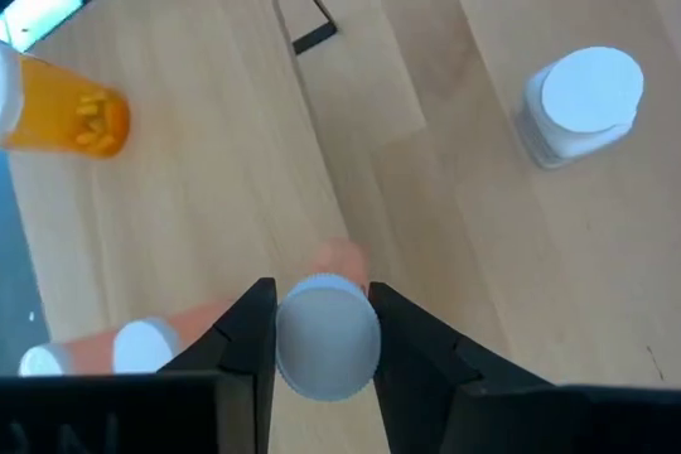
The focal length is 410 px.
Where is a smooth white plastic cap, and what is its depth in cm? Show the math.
Position in the image: (594, 80)
Edges: (592, 47), (592, 131)
Size in pixels = 131 - 47 = 84 px
Actual size ~ 3.8 cm
Depth = focal length * actual size / size in pixels = 410 * 3.8 / 84 = 18.5 cm
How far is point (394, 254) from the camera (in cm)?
30.7
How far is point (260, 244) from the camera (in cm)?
18.6
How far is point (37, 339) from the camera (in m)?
1.858
